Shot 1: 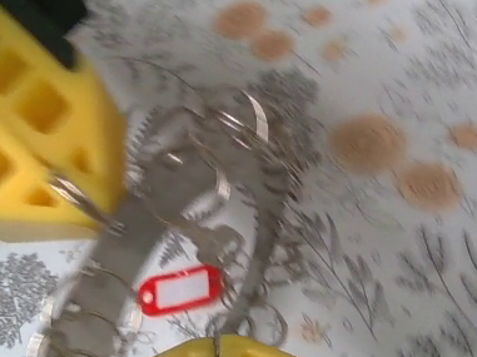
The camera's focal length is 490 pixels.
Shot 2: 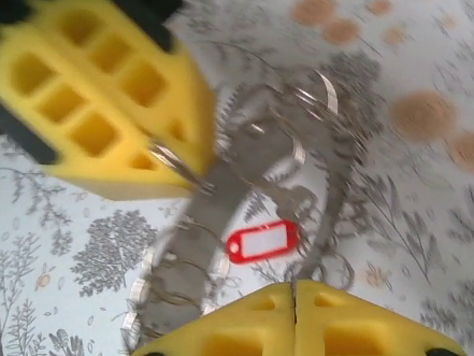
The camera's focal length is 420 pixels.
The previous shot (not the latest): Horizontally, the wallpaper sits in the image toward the right.
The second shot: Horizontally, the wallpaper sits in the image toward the right.
